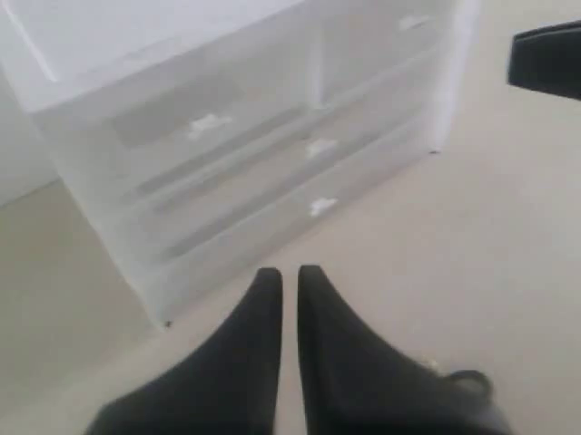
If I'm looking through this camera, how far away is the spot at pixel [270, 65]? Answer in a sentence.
The distance from the camera to the spot at pixel [270, 65] is 30.4 cm.
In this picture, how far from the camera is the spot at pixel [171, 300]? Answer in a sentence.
Relative to the camera, the spot at pixel [171, 300] sits at a depth of 39.9 cm.
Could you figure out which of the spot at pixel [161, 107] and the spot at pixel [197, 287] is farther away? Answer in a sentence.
Ranking the spot at pixel [161, 107] and the spot at pixel [197, 287] by depth, the farther comes out as the spot at pixel [197, 287].
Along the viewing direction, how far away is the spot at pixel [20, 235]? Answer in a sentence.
The spot at pixel [20, 235] lies at roughly 49.0 cm from the camera.
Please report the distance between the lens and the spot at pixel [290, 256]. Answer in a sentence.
The spot at pixel [290, 256] is at a depth of 44.8 cm.
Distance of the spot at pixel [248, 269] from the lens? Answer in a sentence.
The camera is separated from the spot at pixel [248, 269] by 44.2 cm.
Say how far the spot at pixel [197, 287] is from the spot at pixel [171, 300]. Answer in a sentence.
The spot at pixel [197, 287] and the spot at pixel [171, 300] sit about 2.6 cm from each other.
